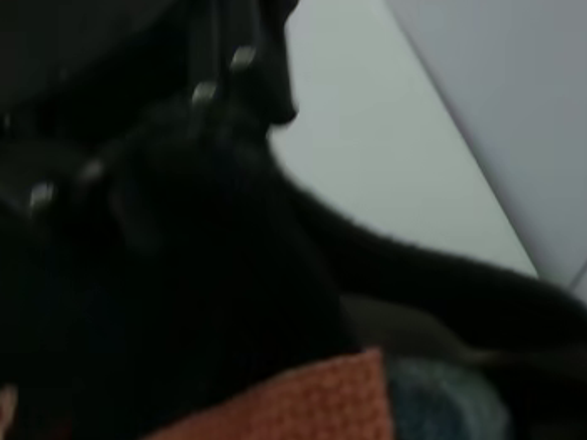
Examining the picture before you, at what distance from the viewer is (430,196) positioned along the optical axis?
692 millimetres

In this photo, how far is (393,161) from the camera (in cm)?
71.1

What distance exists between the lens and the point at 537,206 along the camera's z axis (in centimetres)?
68.1

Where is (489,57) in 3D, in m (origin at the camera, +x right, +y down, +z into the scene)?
(0.144, -0.120, 0.741)

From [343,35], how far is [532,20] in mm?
184

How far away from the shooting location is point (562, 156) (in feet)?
2.16

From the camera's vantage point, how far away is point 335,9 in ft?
2.82

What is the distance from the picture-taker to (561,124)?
26.01 inches

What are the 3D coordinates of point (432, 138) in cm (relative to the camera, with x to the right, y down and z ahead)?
(10.3, -6.1, 75.0)

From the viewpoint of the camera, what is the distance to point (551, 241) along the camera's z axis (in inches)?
26.21

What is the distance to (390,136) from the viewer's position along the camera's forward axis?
73.4 centimetres

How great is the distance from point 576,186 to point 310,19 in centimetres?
29.1

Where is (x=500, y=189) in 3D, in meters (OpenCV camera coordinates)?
(0.149, -0.022, 0.720)

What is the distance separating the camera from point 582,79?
0.64 meters
